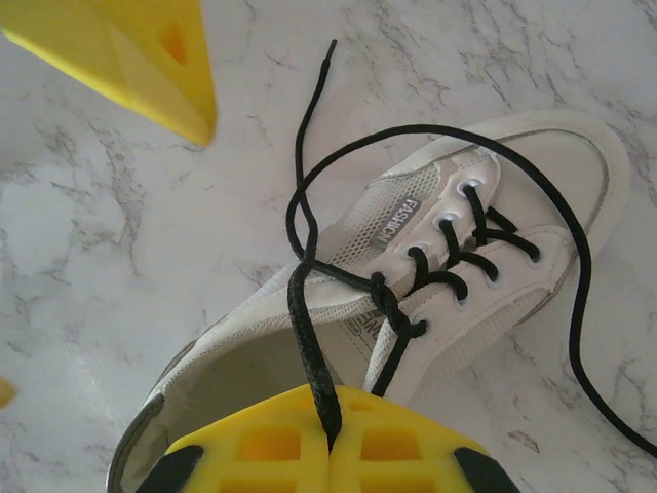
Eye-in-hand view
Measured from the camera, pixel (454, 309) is 5.1 inches away.
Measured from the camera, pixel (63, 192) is 9.0 inches away.
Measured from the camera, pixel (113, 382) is 7.9 inches away.
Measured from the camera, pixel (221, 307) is 8.1 inches away.
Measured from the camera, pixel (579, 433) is 7.1 inches away.
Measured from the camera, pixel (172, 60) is 2.8 inches away.
